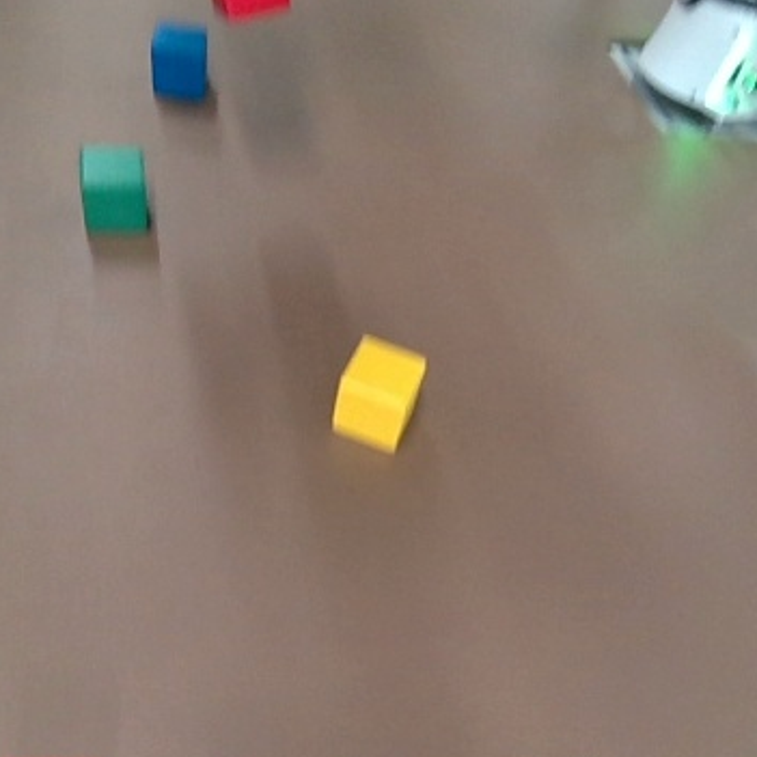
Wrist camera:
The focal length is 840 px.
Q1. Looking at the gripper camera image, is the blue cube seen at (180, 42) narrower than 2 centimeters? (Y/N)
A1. N

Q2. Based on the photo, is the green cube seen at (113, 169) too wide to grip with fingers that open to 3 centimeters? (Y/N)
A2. Y

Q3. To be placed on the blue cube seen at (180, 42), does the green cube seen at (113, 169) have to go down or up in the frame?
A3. up

